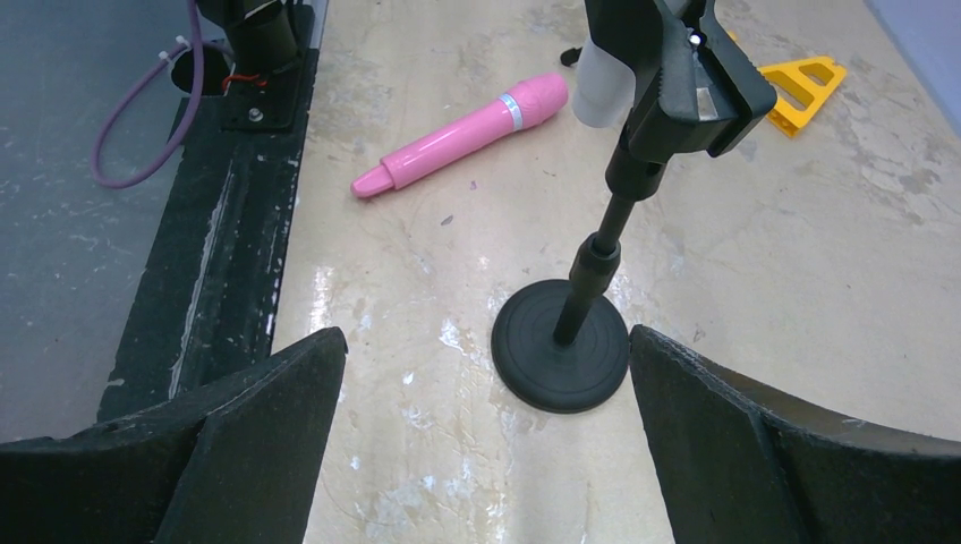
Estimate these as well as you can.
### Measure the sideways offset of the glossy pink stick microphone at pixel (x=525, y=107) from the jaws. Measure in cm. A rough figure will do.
Right 4 centimetres

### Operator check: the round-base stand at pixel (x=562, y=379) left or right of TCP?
Right

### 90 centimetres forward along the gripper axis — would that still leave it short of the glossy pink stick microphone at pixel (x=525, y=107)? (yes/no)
No

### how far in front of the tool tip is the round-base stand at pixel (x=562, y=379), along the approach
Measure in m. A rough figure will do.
~0.12 metres

